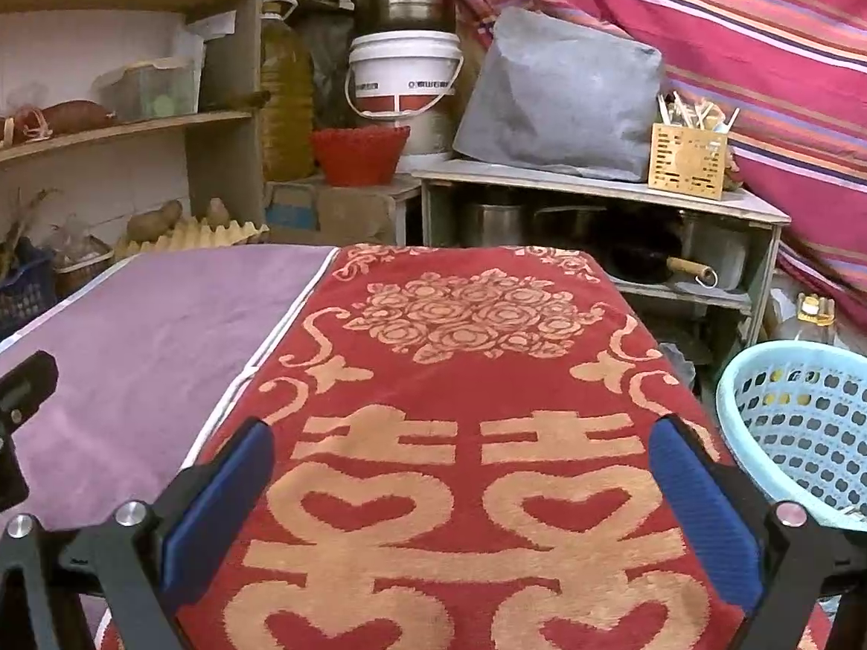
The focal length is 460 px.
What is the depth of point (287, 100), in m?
1.023
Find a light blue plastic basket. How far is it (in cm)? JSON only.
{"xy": [827, 428], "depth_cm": 32.3}
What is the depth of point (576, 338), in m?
0.388
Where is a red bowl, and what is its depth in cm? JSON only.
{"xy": [355, 156], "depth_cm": 92.6}
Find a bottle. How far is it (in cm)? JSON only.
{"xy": [285, 72], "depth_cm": 99.2}
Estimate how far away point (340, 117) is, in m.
1.183
